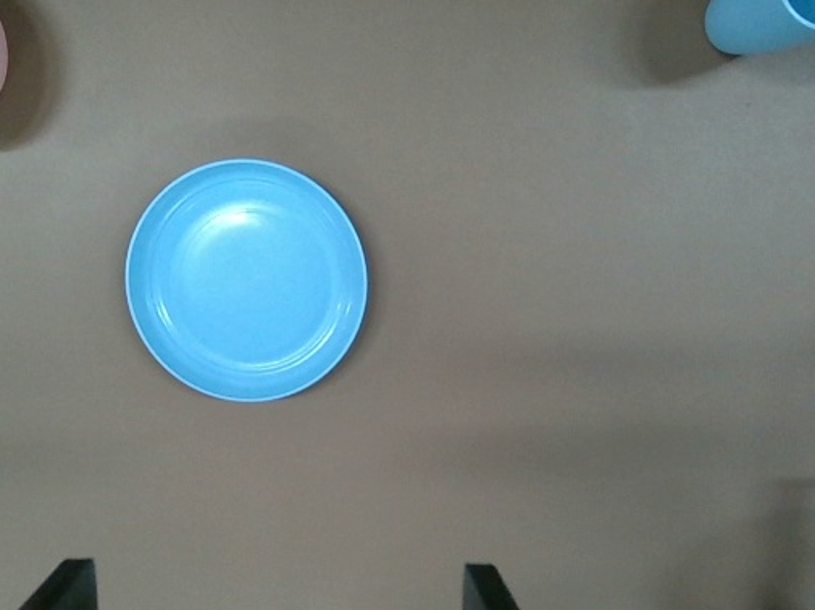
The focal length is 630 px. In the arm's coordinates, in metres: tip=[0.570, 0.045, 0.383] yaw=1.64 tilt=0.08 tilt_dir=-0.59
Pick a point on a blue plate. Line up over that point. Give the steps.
Blue plate: at (246, 263)
Going straight down, the gripper lands at: (330, 345)
Offset right in the picture ≈ -0.070 m
Offset up in the picture ≈ 0.068 m
Picture right, in the arm's axes = (cos(yaw), sin(yaw)) = (cos(1.64), sin(1.64)) = (-0.069, 0.998)
Picture up, in the arm's axes = (-sin(yaw), cos(yaw)) = (-0.998, -0.069)
Move = offset right · picture right + offset up · picture up = -0.070 · (-0.069, 0.998) + 0.068 · (-0.998, -0.069) = (-0.063, -0.075) m
Goal = tip + move = (0.570, 0.045) + (-0.063, -0.075) = (0.507, -0.030) m
Length of the move = √((-0.063)² + (-0.075)²) = 0.098 m
Already lined up (within 0.02 m)? 0.098 ≥ 0.02, so no
